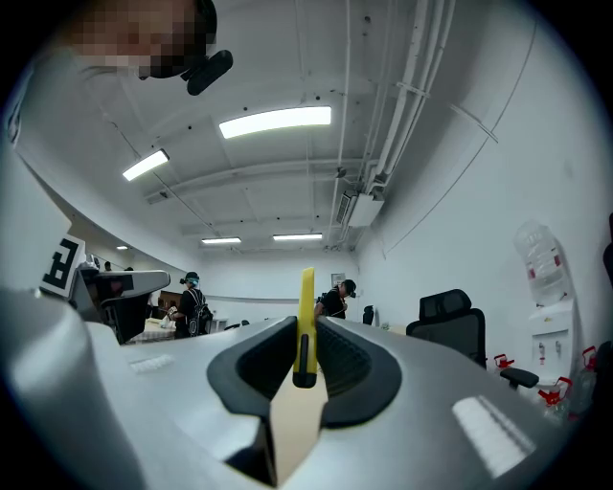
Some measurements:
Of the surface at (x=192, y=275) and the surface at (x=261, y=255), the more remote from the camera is the surface at (x=261, y=255).
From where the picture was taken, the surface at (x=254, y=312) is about 4.49 meters away.
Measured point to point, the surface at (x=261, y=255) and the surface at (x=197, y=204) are 2.70 meters apart.
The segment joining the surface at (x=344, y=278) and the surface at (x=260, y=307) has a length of 3.05 meters.
